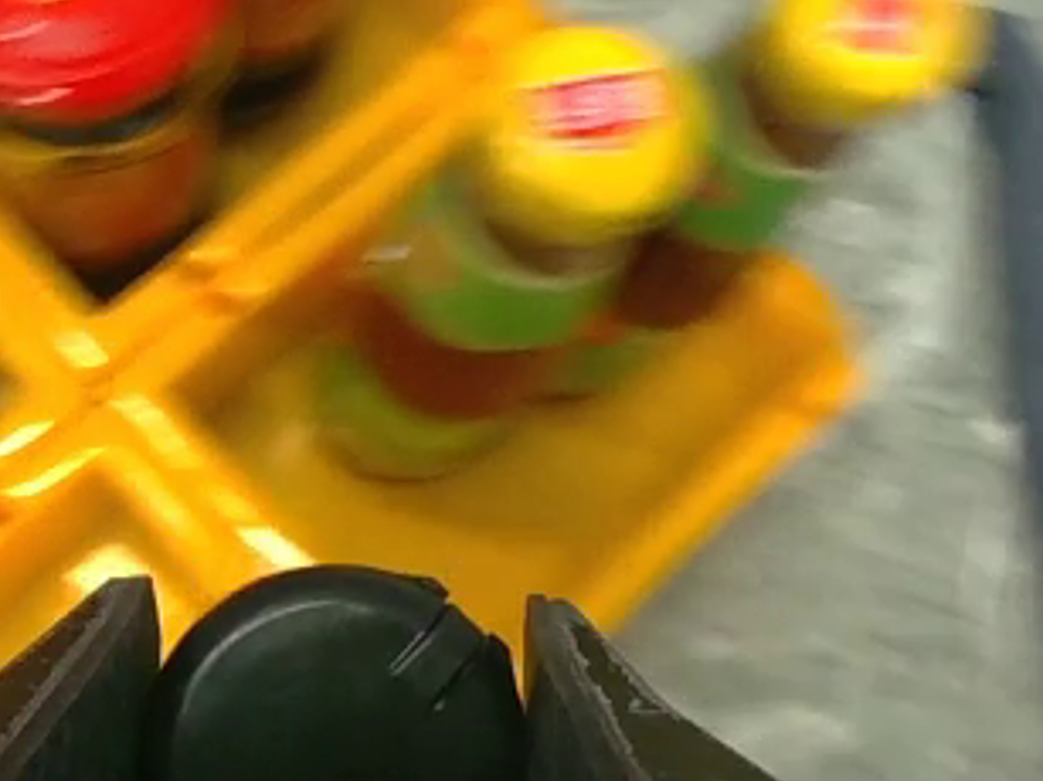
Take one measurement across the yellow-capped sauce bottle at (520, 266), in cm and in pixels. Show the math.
Real span ≈ 3.9 cm
Edges: (422, 197), (591, 317)
Apparent span = √((591 - 422)² + (317 - 197)²) = 207 px
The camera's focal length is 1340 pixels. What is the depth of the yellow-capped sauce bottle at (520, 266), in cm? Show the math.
Depth = focal length × real span / apparent span = 1340 × 3.9 / 207 = 25.2 cm
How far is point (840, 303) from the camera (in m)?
0.420
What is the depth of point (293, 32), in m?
0.345
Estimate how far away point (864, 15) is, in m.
0.214
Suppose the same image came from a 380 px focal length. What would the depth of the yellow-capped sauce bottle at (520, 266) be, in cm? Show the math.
Depth = focal length × real span / apparent span = 380 × 3.9 / 207 = 7.2 cm
